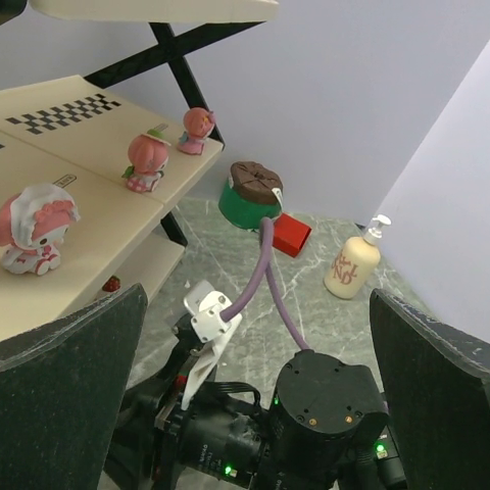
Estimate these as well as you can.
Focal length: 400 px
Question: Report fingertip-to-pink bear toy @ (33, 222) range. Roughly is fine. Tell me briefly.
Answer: Approximately 177 mm.

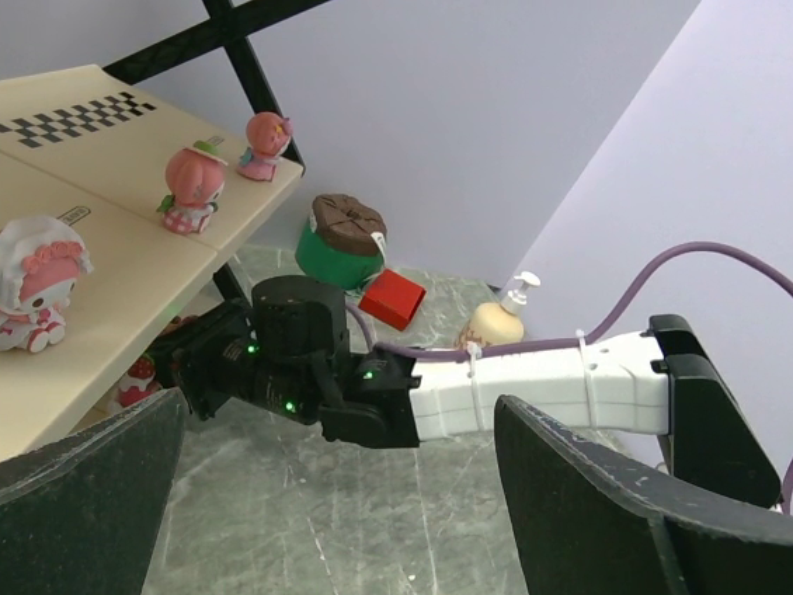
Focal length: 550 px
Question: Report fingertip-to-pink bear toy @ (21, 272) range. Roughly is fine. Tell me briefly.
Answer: Approximately 162 mm.

